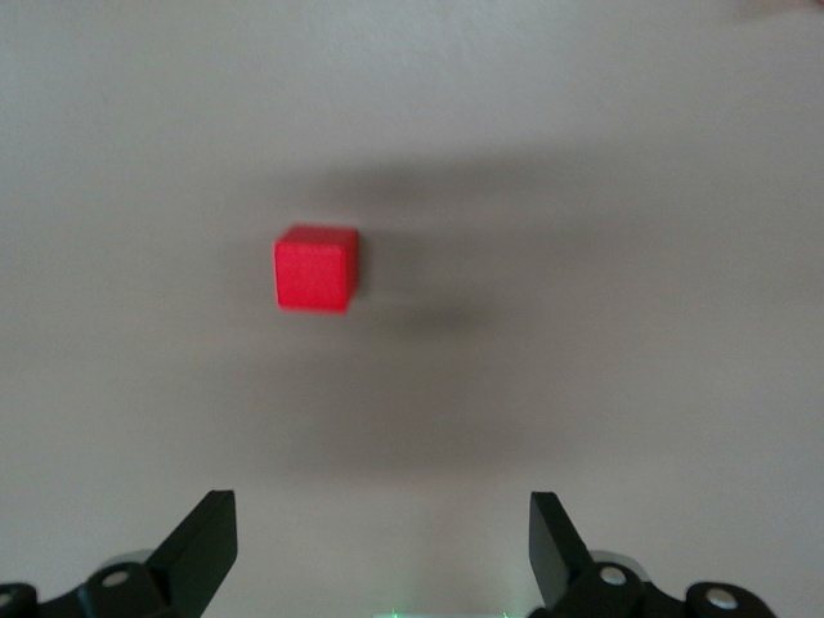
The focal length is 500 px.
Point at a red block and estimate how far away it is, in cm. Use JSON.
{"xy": [316, 256], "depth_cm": 32.8}
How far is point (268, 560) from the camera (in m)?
0.526
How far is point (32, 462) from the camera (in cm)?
48.0
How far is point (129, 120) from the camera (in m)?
0.343
